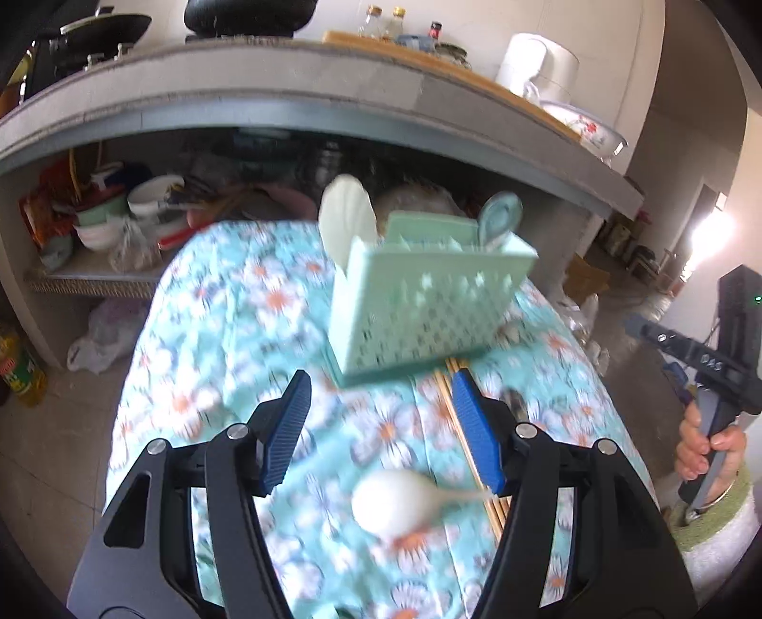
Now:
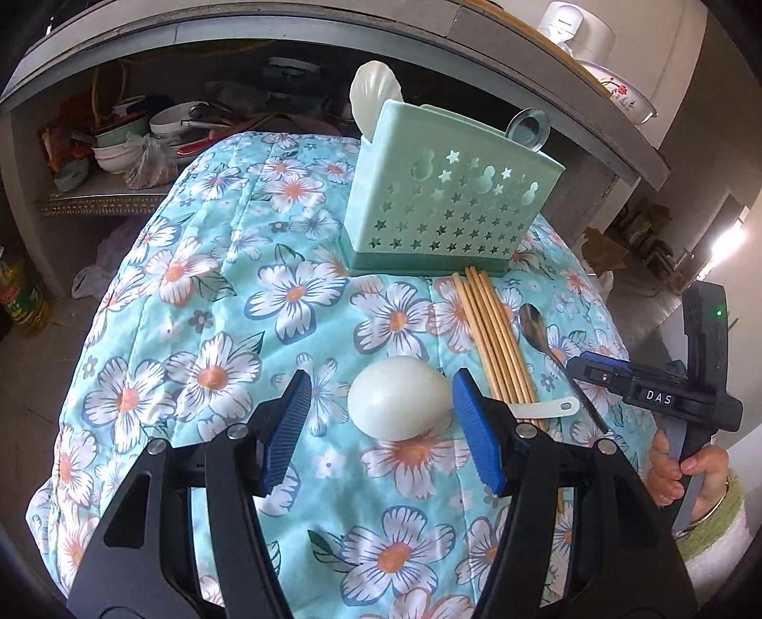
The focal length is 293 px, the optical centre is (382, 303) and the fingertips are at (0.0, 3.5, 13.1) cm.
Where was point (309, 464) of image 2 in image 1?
[329, 560]
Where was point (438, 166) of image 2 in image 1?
[413, 291]
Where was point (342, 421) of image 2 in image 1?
[350, 524]
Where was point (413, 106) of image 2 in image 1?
[384, 249]
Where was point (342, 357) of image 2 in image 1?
[343, 471]
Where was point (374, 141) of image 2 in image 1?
[349, 278]
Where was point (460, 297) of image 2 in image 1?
[442, 394]
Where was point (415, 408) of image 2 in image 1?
[409, 507]
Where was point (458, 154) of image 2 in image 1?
[430, 276]
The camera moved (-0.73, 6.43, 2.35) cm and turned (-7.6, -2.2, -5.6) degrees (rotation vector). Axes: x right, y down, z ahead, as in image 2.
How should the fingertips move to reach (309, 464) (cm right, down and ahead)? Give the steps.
Same point in image 1: (329, 560)
Lens distortion: too large to triangulate
Depth by eye: about 13.9 cm
Right of the camera: about -4.0 cm
Down from the camera: about 8.8 cm
From the fingertips = (right, down, depth) - fingertips = (-4.0, 8.8, 13.9) - (0.0, 3.5, 13.1) = (-4.0, 5.3, 0.8) cm
Is that point where the fingertips would close? no
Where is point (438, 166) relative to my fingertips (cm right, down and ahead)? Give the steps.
Same point in image 1: (413, 291)
Lens distortion: too large to triangulate
Depth by eye: about 19.1 cm
Right of the camera: about 4.0 cm
Down from the camera: about -9.7 cm
From the fingertips = (right, down, depth) - fingertips = (4.0, -9.7, 19.1) - (0.0, 3.5, 13.1) = (4.0, -13.2, 6.0) cm
Is that point where the fingertips would close? no
